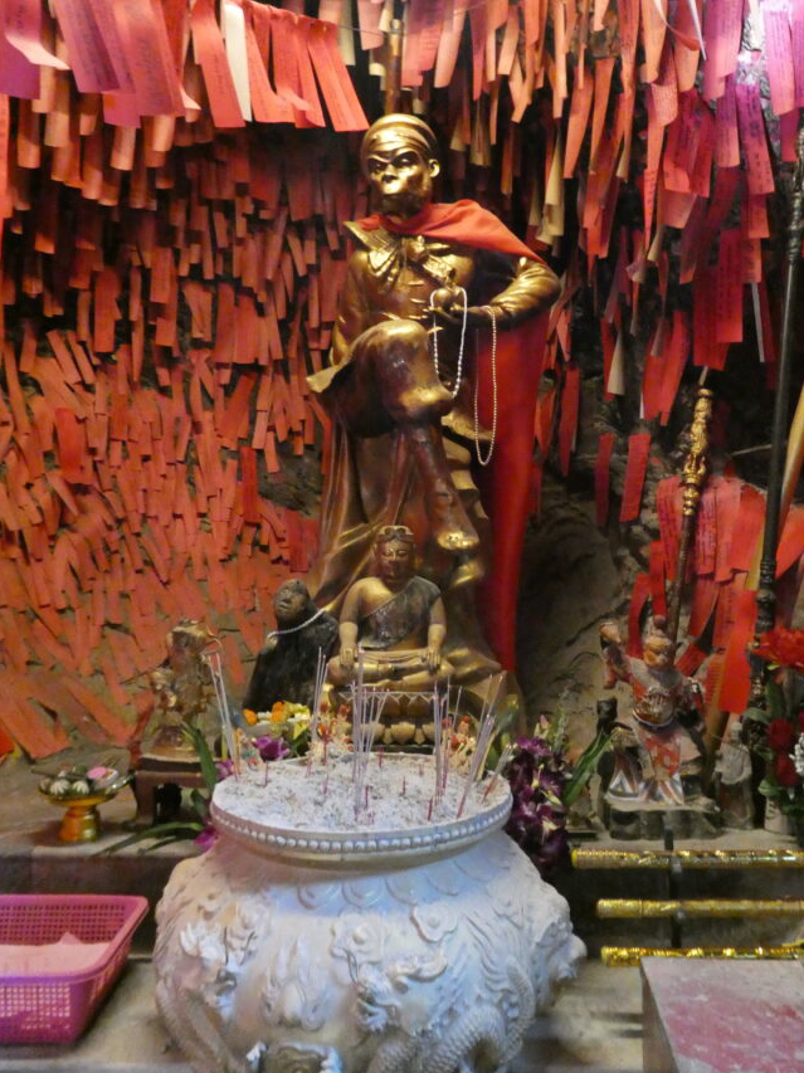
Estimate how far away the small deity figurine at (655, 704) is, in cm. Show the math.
Opposite edges: (654, 620), (662, 812)
Physical size ≈ 29.9 cm
Size in pixels = √((662 - 654)² + (812 - 620)²) = 192 px
Focal length ≈ 1040 px
Depth = focal length × physical size / size in pixels = 1040 × 29.9 / 192 = 162.0 cm
